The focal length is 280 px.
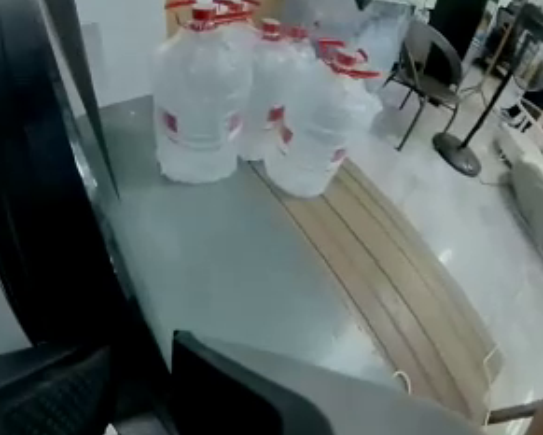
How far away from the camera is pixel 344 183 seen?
131.9 centimetres

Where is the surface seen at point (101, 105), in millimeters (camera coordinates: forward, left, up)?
(1015, 714, 505)

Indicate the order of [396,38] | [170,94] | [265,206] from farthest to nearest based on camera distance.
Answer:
[396,38]
[265,206]
[170,94]

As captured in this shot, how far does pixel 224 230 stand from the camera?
0.856 meters

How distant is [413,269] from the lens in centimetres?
115.6

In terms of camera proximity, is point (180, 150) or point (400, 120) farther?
point (400, 120)

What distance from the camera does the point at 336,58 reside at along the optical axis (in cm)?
82.5

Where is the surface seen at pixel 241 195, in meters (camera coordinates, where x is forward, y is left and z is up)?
(0.964, 0.098, 0.075)

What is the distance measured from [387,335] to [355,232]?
390 millimetres

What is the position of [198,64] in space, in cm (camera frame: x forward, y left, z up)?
(63.2, 15.9, 38.4)

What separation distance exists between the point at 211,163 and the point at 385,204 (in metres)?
0.866

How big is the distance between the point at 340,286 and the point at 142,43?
1.180 metres

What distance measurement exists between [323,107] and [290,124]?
5.91 inches

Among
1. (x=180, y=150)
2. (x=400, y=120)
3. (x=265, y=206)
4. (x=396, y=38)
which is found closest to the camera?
(x=180, y=150)

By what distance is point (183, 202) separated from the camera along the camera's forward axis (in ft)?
2.828

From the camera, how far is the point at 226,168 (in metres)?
0.947

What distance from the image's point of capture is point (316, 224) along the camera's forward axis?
1100 millimetres

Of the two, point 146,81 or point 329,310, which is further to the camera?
point 146,81

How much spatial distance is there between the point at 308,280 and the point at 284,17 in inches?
57.30

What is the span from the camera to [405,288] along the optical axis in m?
1.080

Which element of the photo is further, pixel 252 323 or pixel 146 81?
pixel 146 81

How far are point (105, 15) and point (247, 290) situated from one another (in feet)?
3.549

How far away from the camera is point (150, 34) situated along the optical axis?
937 mm
